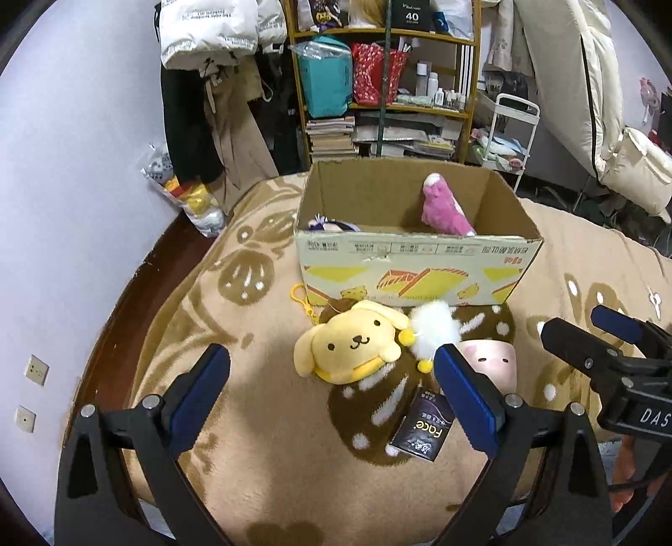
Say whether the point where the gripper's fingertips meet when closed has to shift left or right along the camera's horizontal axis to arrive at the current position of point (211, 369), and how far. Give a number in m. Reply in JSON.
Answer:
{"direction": "left", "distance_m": 0.047}

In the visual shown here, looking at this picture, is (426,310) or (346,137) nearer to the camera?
(426,310)

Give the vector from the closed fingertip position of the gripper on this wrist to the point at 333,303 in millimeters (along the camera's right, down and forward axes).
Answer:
(1, -5, 132)

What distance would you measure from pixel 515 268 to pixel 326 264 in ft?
0.655

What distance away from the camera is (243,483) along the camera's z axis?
0.180 m

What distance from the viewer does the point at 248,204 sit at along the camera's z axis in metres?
0.490

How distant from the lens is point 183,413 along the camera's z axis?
0.208 ft

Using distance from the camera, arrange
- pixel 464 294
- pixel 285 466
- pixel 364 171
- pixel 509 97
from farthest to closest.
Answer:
pixel 509 97 → pixel 364 171 → pixel 464 294 → pixel 285 466

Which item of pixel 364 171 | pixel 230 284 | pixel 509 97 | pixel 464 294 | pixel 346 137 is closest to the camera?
pixel 464 294

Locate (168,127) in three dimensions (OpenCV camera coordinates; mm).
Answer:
(-585, -522, 677)

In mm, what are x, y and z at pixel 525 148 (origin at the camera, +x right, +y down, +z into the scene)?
(836, -542, 788)

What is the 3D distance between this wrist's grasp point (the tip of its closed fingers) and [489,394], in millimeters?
82

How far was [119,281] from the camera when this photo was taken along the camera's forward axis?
78.4 cm

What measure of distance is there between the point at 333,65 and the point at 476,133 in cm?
61.6

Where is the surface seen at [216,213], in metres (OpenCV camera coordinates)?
(-0.504, -0.260, 1.023)

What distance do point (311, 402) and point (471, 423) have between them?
7.65 inches

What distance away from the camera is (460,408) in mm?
79

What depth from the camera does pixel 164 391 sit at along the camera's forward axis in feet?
0.814

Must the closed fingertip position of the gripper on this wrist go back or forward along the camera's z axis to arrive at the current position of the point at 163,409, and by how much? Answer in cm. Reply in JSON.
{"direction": "back", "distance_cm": 7.0}

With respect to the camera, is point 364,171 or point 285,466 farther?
point 364,171

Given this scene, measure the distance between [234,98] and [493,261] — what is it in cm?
97.9

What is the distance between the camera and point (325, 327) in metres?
0.241

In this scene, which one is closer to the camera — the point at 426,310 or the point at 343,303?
the point at 426,310

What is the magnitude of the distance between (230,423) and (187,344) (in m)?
0.126

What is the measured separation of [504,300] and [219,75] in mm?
1007

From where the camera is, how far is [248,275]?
0.354 m

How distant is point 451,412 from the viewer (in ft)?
0.654
